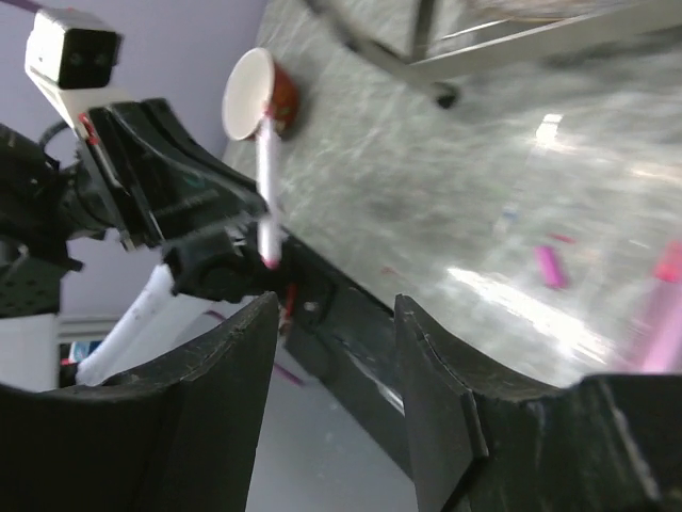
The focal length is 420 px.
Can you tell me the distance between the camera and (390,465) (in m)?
0.402

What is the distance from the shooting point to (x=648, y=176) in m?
0.272

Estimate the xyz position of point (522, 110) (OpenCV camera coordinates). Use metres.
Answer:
(0.141, -0.116, 0.337)

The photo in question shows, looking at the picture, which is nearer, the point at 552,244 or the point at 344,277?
the point at 552,244

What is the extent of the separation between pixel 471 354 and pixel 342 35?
0.271 meters

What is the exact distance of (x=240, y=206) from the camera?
281mm

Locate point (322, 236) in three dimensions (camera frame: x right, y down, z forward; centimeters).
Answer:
(-3.2, -2.1, 50.6)

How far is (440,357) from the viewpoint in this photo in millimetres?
89

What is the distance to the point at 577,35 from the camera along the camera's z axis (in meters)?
0.255

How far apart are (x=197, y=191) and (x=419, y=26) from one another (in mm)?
220

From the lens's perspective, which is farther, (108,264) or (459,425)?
(108,264)

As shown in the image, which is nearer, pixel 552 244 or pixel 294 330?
pixel 552 244

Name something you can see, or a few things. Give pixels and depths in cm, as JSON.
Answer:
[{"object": "pink cap", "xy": [550, 266], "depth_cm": 30.7}]

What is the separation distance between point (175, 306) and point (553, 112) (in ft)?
1.312

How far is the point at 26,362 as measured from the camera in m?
0.386

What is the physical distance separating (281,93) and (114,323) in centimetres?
49.8

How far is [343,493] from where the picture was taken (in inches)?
17.54

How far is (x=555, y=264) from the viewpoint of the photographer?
307 mm
